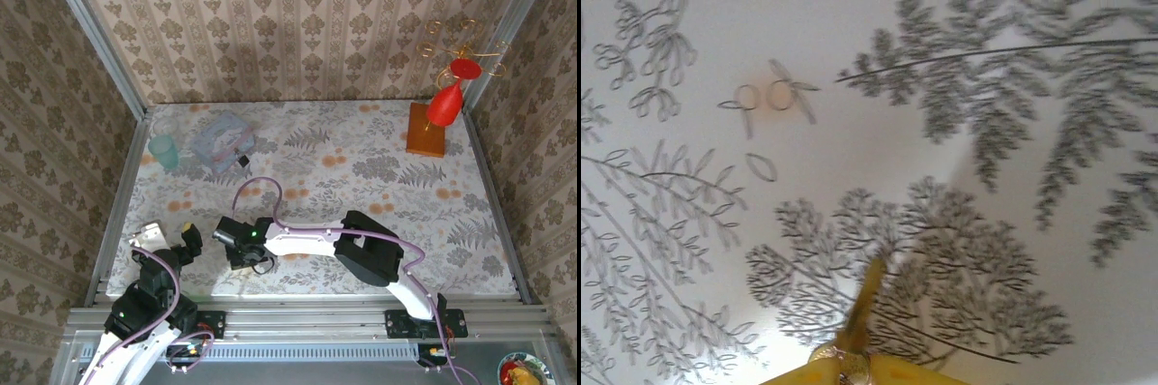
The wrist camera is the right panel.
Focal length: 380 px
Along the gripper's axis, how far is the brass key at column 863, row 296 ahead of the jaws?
0.007 m
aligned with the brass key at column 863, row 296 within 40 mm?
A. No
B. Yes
B.
